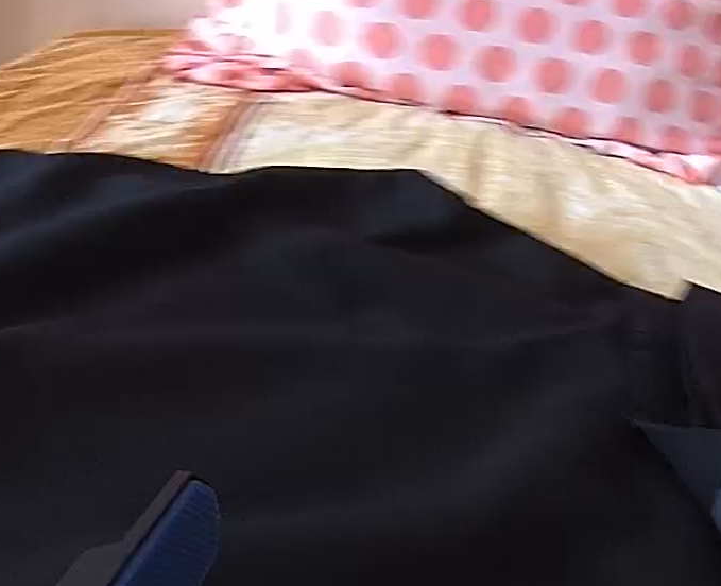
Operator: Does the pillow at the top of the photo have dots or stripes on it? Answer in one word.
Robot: Dots
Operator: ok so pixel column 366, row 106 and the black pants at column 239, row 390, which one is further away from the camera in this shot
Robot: Pixel column 366, row 106.
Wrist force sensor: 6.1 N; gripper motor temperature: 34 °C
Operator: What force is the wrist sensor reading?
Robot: The wrist force sensor reads 6.1 N.
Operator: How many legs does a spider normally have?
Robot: A spider normally has eight legs.
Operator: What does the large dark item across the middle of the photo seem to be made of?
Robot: It seems to be made of woven cloth.
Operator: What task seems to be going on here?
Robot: Folding or arranging clothing
